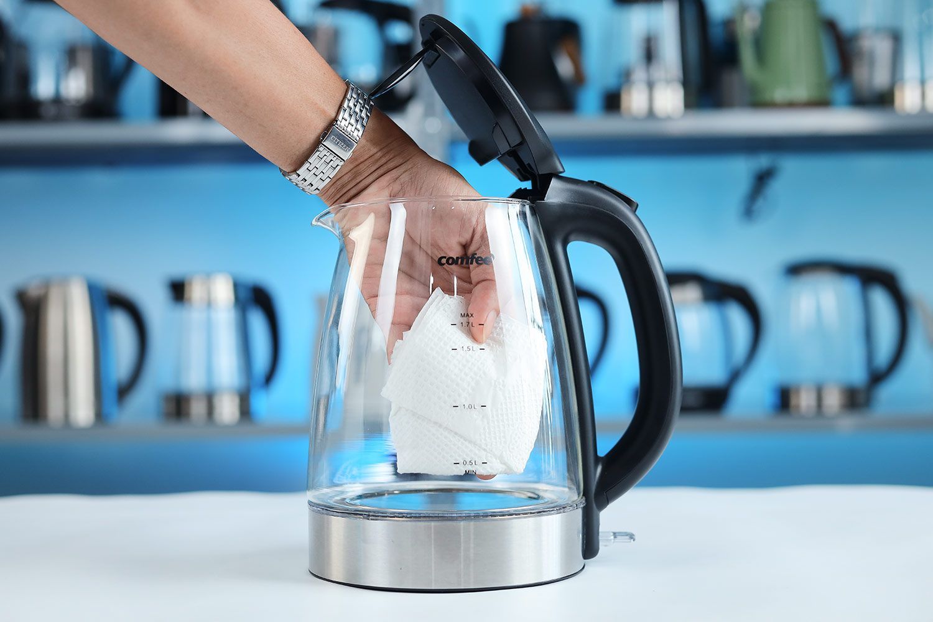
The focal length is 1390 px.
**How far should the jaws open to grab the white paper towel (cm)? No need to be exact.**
approximately 8 centimetres

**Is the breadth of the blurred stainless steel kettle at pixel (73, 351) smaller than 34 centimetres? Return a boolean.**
true

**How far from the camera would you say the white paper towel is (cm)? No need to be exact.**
approximately 74 centimetres

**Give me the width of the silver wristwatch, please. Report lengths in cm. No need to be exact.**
approximately 2 centimetres

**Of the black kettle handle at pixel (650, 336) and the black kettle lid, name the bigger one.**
the black kettle handle

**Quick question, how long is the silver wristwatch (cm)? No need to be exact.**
approximately 7 centimetres

